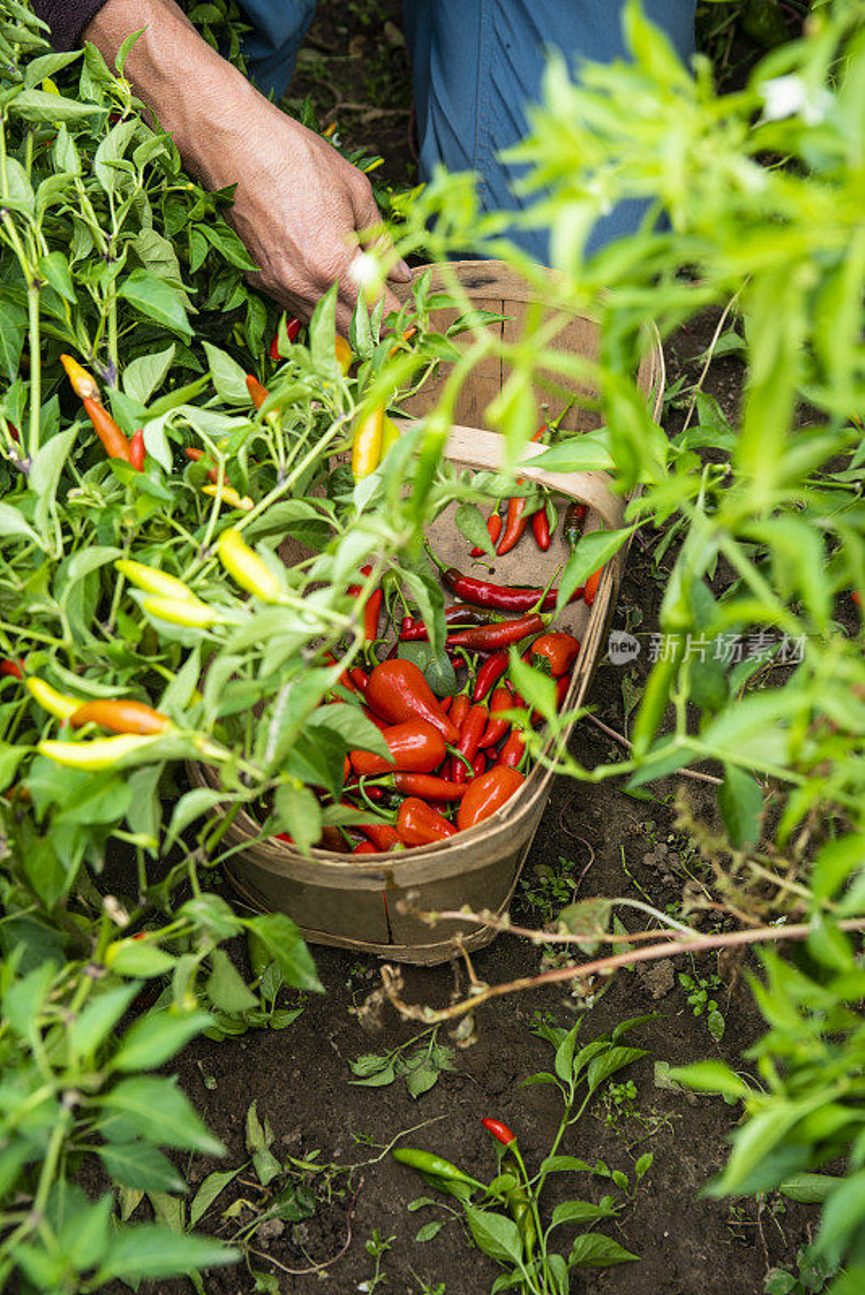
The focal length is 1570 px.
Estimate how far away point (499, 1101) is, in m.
1.031
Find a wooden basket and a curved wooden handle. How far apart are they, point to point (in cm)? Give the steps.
Wooden basket: at (502, 839), depth ≈ 91.9 cm
Curved wooden handle: at (566, 483), depth ≈ 97.8 cm
Offset across the image ≈ 21.9 cm
Depth offset = 97.8 − 91.9 = 5.9 cm
Total distance = √(offset across the image² + depth offset²) = √(21.9² + 5.9²) = 22.7 cm
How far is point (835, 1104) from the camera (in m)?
0.692
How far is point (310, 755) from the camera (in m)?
0.790
